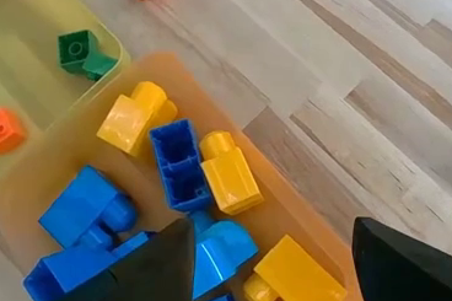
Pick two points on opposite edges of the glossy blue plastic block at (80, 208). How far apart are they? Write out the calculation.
Real span ≈ 5.3 cm
Edges: (63, 193), (109, 235)
Apparent span = √((109 − 63)² + (235 − 193)²) = 62 px
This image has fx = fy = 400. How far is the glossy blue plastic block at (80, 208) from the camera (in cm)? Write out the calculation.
Distance from the camera = focal length × real span / apparent span = 400 × 5.3 / 62 = 34.2 cm
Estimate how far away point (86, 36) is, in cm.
37.4
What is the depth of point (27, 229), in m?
0.366
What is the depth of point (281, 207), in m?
0.339
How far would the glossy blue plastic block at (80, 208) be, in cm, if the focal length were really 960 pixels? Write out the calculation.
Distance from the camera = focal length × real span / apparent span = 960 × 5.3 / 62 = 82.1 cm
